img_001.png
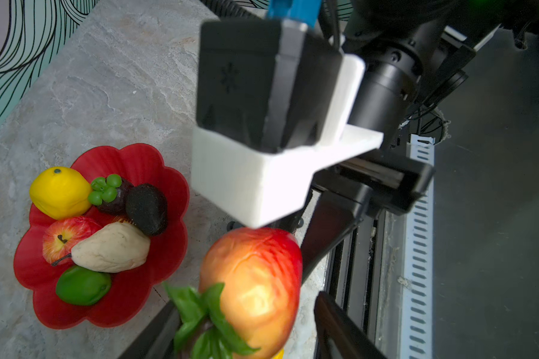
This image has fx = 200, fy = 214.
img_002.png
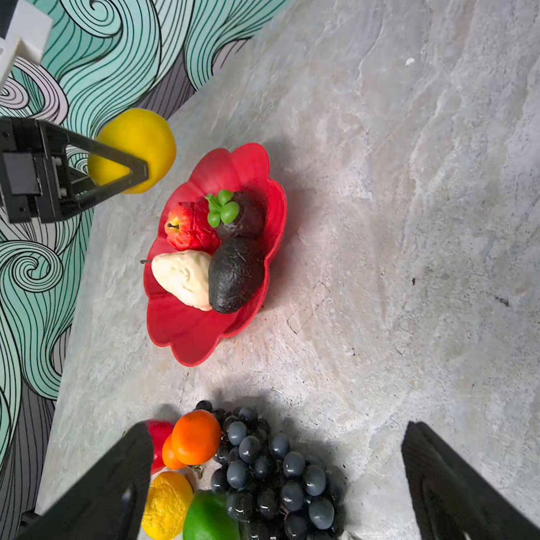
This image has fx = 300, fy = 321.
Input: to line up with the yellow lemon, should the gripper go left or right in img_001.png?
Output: Left.
